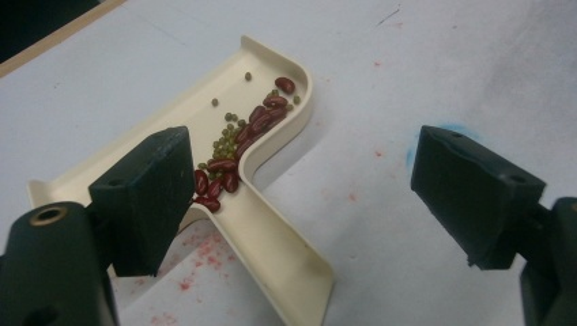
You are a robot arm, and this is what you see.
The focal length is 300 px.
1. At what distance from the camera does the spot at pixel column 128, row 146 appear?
about 206 mm
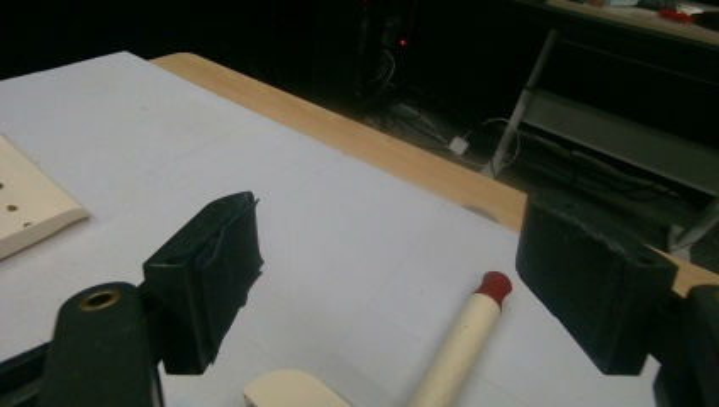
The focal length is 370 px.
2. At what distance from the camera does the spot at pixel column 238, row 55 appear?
about 1301 mm
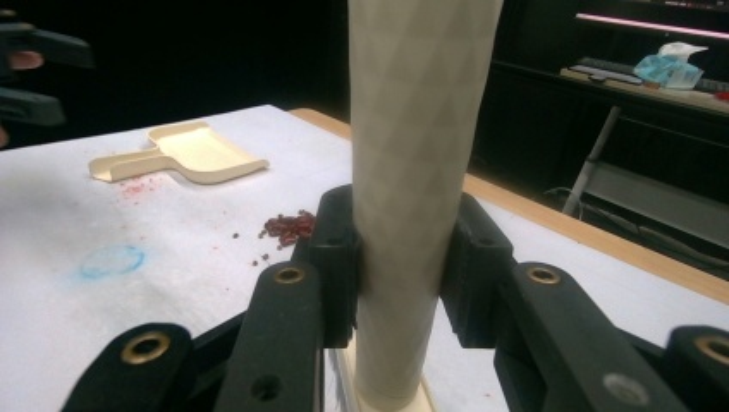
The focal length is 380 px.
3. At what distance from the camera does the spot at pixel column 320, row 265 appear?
about 77 mm
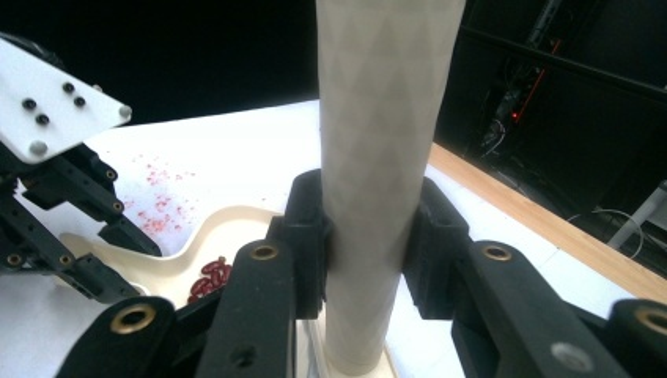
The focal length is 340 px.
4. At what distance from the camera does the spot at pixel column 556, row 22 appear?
about 1585 mm
